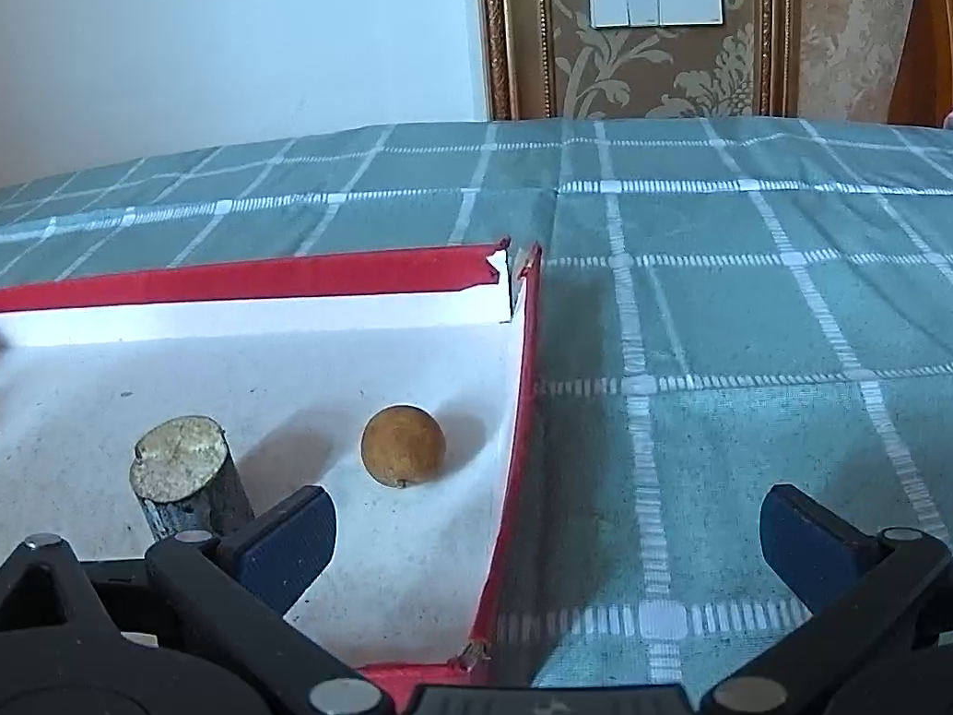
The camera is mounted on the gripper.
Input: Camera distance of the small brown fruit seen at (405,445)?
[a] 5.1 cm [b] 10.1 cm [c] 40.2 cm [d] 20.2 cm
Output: d
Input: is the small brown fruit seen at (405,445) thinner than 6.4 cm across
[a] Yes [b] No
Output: a
